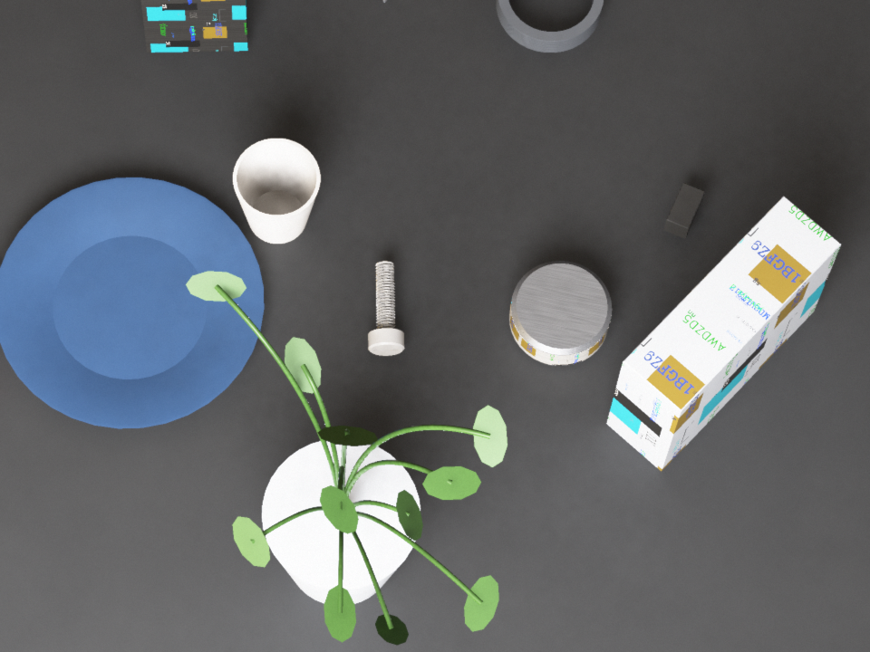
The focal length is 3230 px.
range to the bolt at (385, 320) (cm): 271
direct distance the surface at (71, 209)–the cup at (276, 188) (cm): 18
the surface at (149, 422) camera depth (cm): 268
